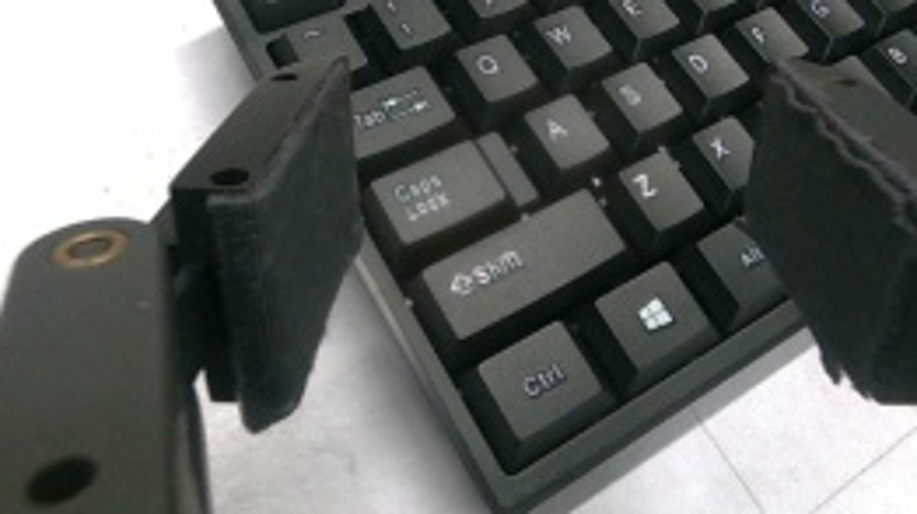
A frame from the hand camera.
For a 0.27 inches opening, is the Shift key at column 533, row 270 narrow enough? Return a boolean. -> false
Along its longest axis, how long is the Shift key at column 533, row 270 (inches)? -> Somewhere around 1.5 inches.
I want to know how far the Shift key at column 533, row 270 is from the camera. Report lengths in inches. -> Roughly 5.3 inches from the viewpoint.
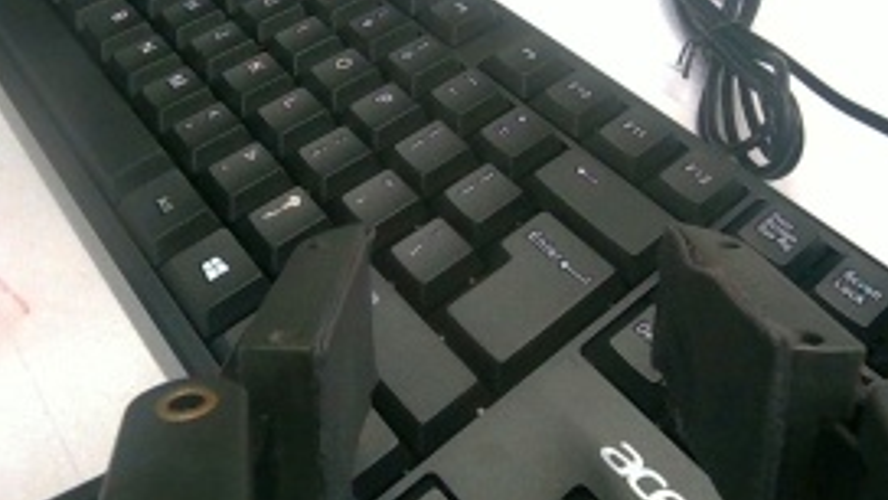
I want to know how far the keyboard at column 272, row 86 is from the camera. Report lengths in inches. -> Roughly 7.3 inches from the viewpoint.
